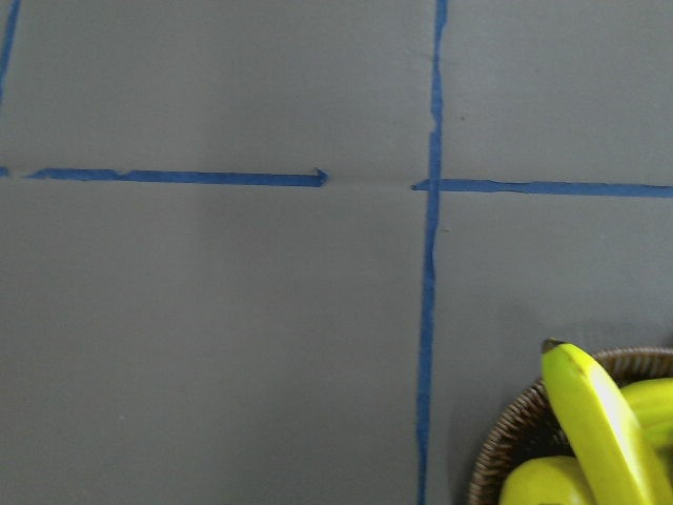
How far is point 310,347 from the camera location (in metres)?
0.380

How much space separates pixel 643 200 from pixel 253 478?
36.8 centimetres

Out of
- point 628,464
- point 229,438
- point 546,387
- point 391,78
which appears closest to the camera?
point 628,464

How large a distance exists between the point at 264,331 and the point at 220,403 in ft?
0.211

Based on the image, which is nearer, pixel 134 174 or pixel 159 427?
pixel 159 427

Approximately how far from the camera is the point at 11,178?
427 millimetres

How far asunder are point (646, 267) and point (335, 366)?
24.9cm

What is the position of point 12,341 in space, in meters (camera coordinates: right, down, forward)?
(-0.269, 0.075, 0.401)

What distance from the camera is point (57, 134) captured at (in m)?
0.431

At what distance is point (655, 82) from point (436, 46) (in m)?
0.179

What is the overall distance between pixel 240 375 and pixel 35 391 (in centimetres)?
16.9

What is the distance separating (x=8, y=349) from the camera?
0.400m

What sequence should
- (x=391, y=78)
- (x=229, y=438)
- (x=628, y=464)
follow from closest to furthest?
(x=628, y=464) → (x=229, y=438) → (x=391, y=78)

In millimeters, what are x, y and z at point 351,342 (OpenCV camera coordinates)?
(11, 71, 378)

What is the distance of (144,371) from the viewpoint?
388mm

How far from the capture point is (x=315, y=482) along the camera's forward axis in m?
0.363

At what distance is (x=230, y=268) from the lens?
396 millimetres

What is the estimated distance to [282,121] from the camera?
41.5cm

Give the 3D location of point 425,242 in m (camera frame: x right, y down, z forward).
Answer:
(0.070, -0.007, 0.387)

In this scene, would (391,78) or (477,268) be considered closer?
(477,268)

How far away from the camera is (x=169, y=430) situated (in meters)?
0.378

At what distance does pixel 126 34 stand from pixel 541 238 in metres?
0.404

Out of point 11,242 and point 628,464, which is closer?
point 628,464
